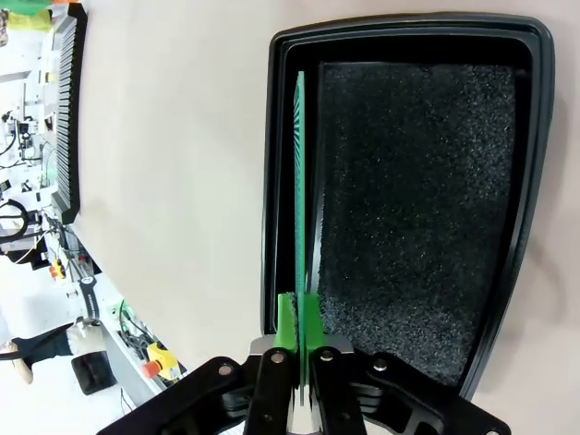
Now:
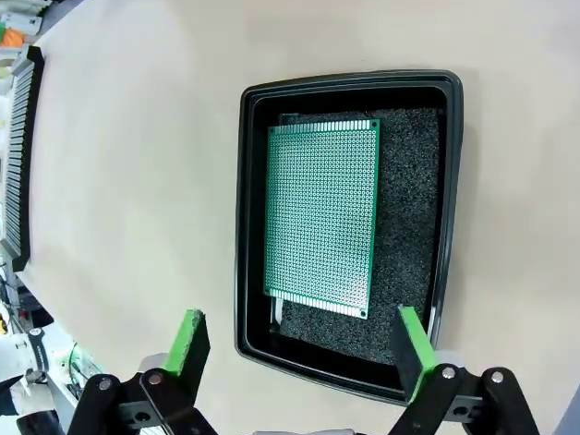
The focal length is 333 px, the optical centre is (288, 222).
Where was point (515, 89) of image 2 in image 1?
out of view
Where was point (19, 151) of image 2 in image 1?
[67, 106]
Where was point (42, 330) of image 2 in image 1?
[94, 278]
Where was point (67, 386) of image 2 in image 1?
[118, 332]
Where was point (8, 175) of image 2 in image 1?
[58, 130]
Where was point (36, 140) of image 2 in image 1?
[82, 96]
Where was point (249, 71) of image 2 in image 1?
[285, 14]
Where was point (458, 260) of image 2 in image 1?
[527, 271]
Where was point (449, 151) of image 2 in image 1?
[532, 129]
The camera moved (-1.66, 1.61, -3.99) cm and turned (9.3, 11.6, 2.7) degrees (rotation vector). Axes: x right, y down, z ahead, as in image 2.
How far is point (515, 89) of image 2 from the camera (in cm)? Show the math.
Same point in image 1: out of view, so can't triangulate
Depth by eye ~ 14.9 cm
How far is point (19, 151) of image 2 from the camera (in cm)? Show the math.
Same point in image 1: (67, 106)
Lens distortion: too large to triangulate
Depth by eye ~ 52.6 cm
